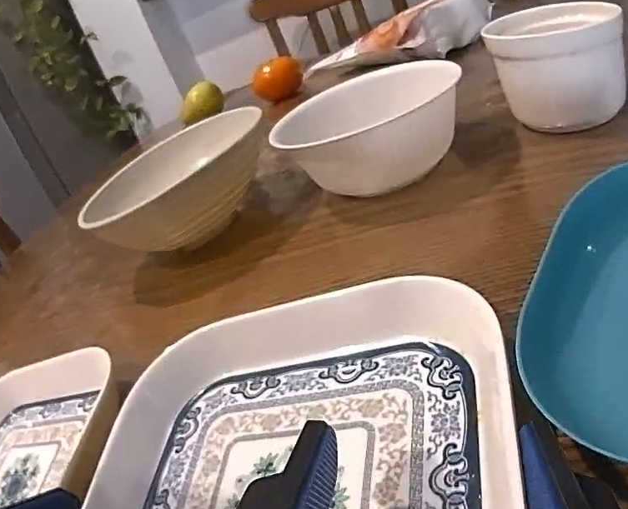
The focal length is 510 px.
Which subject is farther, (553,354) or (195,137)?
(195,137)

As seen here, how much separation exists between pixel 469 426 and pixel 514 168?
0.158 metres

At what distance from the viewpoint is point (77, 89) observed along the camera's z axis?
1.412 meters

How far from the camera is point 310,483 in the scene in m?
0.094

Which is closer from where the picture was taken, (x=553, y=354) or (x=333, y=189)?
(x=553, y=354)

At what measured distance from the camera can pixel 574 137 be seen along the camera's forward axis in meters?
0.251

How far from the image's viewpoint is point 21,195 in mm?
1327

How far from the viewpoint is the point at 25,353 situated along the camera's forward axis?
0.344 m

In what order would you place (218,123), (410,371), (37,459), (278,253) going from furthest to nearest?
(218,123) > (278,253) > (37,459) > (410,371)

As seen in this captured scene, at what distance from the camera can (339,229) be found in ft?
0.886

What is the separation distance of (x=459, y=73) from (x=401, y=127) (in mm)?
54

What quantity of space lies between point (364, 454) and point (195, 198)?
0.600 feet

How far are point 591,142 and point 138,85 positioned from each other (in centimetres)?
156.4

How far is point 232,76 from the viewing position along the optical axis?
1.644 metres

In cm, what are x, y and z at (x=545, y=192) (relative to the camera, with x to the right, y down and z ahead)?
(10.5, -3.0, 21.9)

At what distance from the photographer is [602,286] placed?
5.82 inches

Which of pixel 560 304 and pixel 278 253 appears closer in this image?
pixel 560 304

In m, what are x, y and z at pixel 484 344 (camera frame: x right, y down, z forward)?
(0.051, 0.027, 0.146)

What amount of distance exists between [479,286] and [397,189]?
0.106 m

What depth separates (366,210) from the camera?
27.6cm

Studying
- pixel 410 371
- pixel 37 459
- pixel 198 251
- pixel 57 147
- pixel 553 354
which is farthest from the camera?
pixel 57 147

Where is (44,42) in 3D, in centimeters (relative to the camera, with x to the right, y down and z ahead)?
(-83.8, -63.5, 130.7)

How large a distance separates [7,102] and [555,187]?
144.9 centimetres
